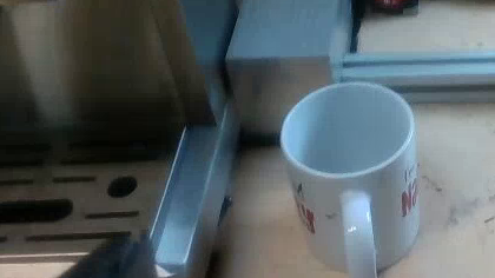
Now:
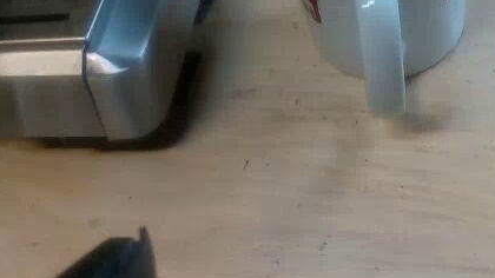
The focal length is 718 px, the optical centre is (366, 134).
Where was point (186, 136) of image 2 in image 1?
out of view
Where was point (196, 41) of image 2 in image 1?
[217, 243]
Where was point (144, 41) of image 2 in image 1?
[186, 252]
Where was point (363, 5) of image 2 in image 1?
[348, 229]
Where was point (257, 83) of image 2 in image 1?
[263, 275]
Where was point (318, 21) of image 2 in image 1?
[312, 232]
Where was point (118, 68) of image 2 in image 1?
[168, 273]
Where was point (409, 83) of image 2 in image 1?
[379, 277]
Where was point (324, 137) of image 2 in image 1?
out of view
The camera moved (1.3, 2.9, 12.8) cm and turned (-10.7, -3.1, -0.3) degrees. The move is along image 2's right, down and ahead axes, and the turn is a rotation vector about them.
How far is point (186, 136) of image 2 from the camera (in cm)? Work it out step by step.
Match in image 1: out of view, so can't triangulate
Depth by eye ≈ 34.7 cm
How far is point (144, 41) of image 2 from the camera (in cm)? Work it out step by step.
Match in image 1: (186, 252)
Lens distortion: small
Corrected for the turn = (186, 252) rotated by (10.7, 3.1, 0.3) degrees = (229, 115)
Parallax in x = 229 - 144 = 85 px
Pixels from centre = 229 - 366 = -137 px
Depth = (focal length * move right - pixels from centre * move ahead) / parallax = (718 * 1.3 - (-137) * 12.8) / 85 = (933.4 - (-1753.6)) / 85 = 2687 / 85 = 31.6 cm
